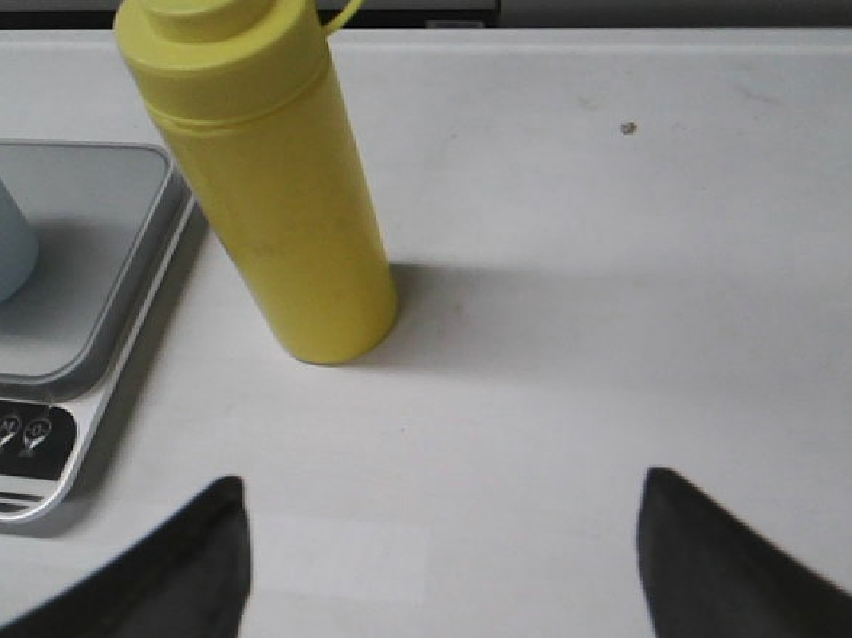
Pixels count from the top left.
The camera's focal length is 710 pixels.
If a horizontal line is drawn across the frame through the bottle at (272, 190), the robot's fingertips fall below it.
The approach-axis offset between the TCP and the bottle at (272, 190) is 14.0 centimeters.
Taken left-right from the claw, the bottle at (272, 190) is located 6.1 centimeters left.
